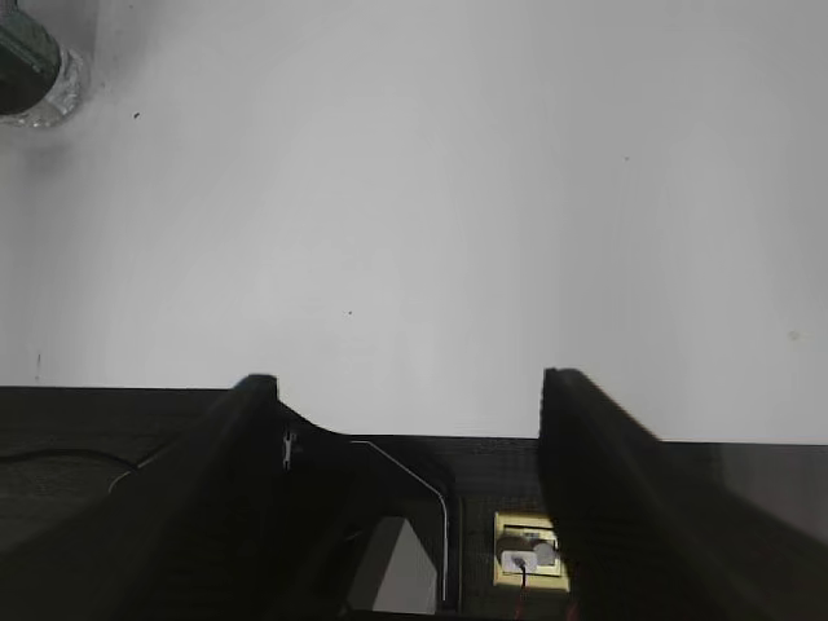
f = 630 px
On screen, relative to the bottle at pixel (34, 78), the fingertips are lower.
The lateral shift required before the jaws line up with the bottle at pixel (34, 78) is 20.3 cm to the left.
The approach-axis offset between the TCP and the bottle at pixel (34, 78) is 27.5 cm.
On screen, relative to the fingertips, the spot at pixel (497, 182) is higher.
